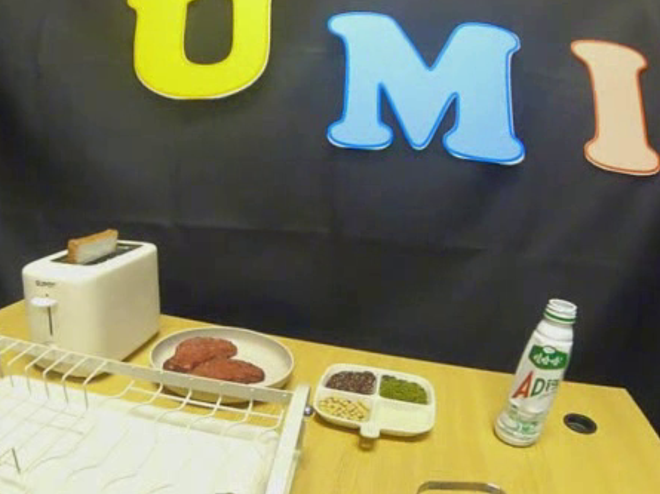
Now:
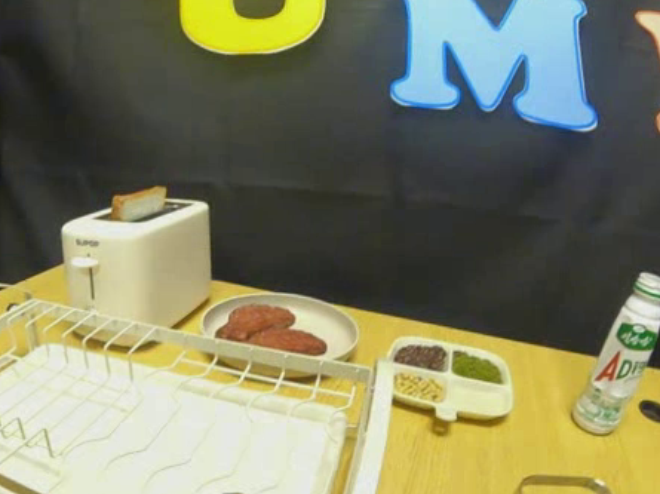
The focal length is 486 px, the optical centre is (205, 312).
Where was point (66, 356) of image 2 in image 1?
[28, 386]
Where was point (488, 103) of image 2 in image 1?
[419, 141]
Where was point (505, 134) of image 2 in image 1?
[434, 170]
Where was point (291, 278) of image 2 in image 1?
[234, 310]
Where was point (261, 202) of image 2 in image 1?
[207, 240]
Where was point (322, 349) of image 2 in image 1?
[260, 377]
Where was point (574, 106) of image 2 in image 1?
[502, 140]
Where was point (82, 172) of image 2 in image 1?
[39, 212]
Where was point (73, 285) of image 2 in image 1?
[33, 322]
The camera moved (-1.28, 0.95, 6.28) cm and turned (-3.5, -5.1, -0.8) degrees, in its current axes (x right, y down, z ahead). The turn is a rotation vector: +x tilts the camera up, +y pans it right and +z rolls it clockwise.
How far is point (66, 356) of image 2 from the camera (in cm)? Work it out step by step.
In image 1: (28, 386)
Lens distortion: too large to triangulate
Depth ≈ 54.2 cm
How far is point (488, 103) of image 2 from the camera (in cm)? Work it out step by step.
In image 1: (419, 141)
Lens distortion: too large to triangulate
Depth ≈ 59.0 cm
